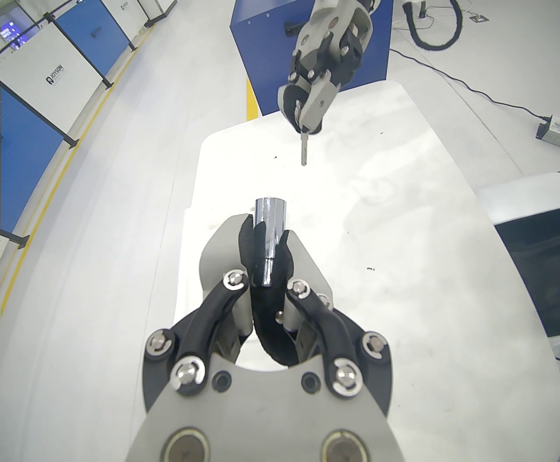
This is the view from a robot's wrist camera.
Q: Is the separation between pixel (193, 98) and the camera under 1 metre?
A: no
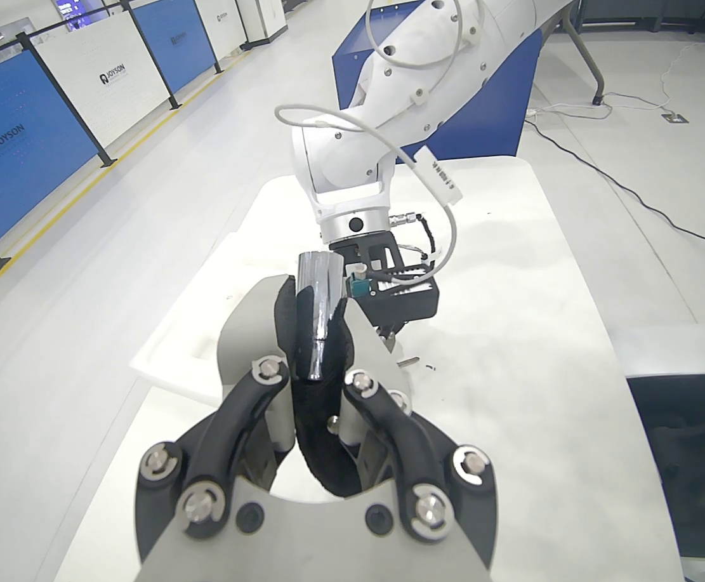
Q: Is the separation between pixel (457, 91) and the camera under 0.5 metres?
A: yes
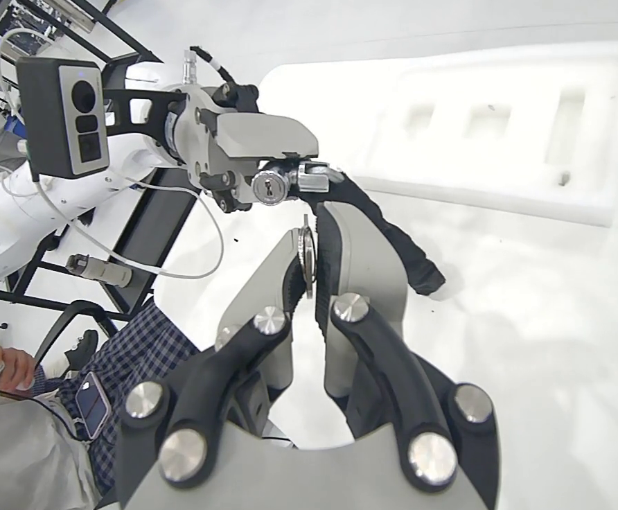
Q: Is the separation between pixel (192, 292) and the camera under 0.8 metres?
A: yes
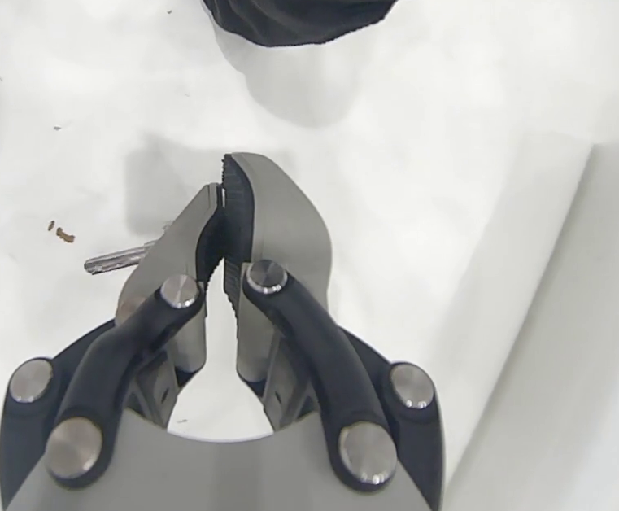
Q: Is the separation between pixel (414, 277) and the camera under 0.1 metres?
A: no
